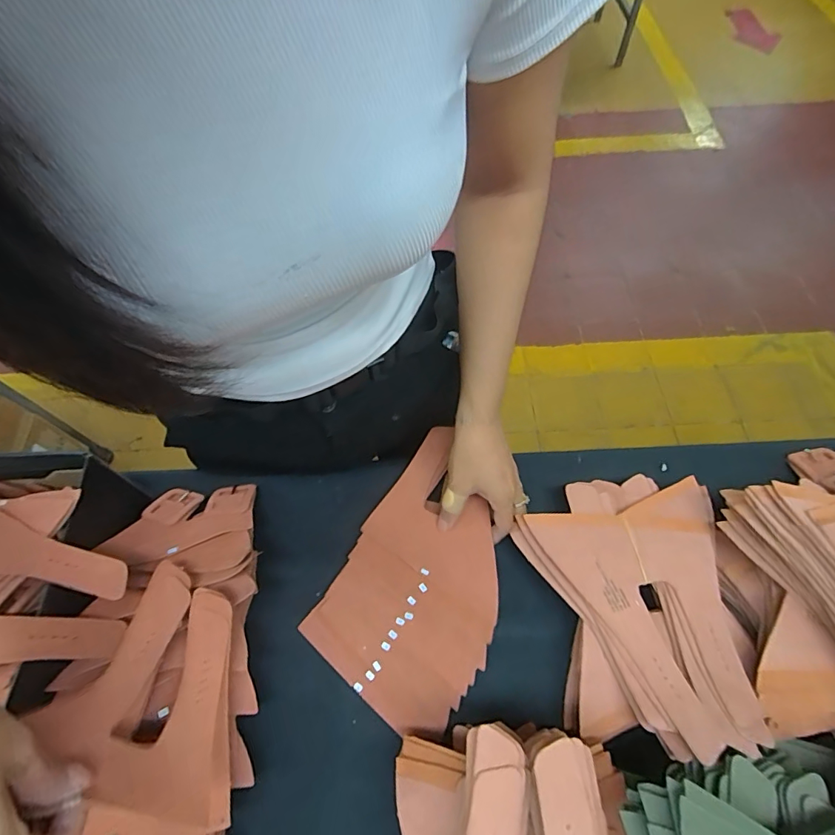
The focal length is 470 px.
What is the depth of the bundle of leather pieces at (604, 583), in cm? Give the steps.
Edge pixels: (570, 484), (758, 756)
Real span ~ 29.8 cm
Span in the image = sqrt((758 - 570)**2 + (756 - 484)**2) = 331 px
Distance = focal length * real span / span in the image = 470 * 29.8 / 331 = 42.3 cm
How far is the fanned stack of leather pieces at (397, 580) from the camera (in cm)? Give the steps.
Edge pixels: (451, 429), (311, 646)
Real span ~ 26.0 cm
Span in the image = sqrt((451 - 311)**2 + (646 - 429)**2) = 258 px
Distance = focal length * real span / span in the image = 470 * 26.0 / 258 = 47.4 cm
